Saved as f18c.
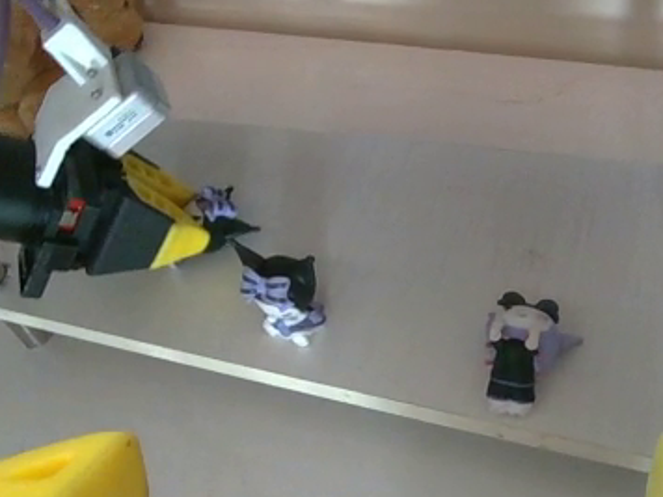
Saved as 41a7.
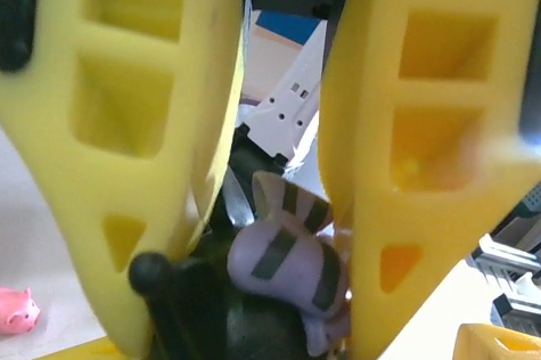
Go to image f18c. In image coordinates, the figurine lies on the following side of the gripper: right.
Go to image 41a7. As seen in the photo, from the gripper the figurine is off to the left.
